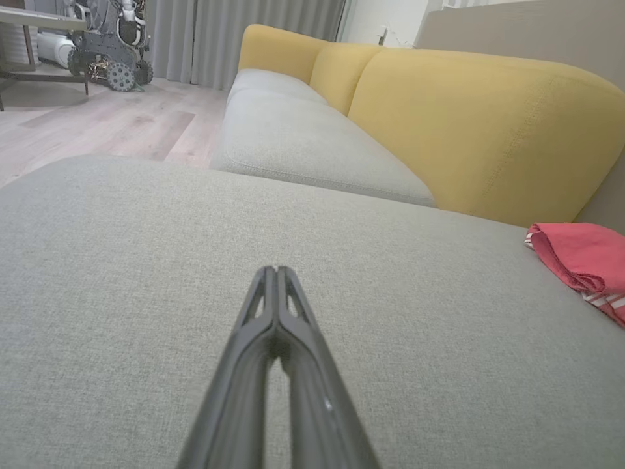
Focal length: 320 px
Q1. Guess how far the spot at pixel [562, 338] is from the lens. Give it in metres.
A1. 0.354 m

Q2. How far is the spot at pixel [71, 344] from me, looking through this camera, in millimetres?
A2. 195 mm

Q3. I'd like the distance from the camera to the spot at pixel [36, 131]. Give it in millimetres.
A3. 1325 mm

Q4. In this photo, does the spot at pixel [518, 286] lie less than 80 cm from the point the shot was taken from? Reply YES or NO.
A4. YES

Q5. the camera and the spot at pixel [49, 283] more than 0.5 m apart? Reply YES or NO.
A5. NO

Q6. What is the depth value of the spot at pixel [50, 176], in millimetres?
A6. 377 mm

